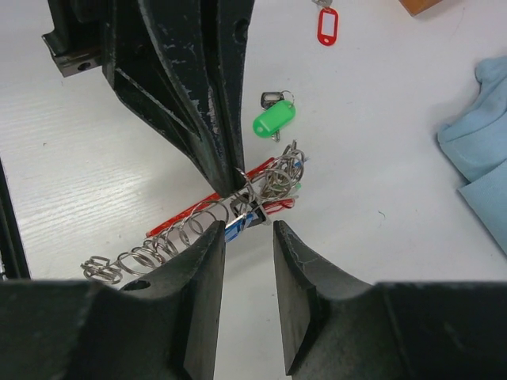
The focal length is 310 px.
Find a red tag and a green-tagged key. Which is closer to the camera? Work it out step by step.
Red tag: pixel (328, 17), depth ≈ 34.7 cm
Green-tagged key: pixel (280, 114), depth ≈ 29.8 cm
Comparison: 29.8 < 34.7
Answer: green-tagged key
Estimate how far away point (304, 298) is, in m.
0.064
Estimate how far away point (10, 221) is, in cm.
23.6
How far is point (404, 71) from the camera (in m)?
0.355
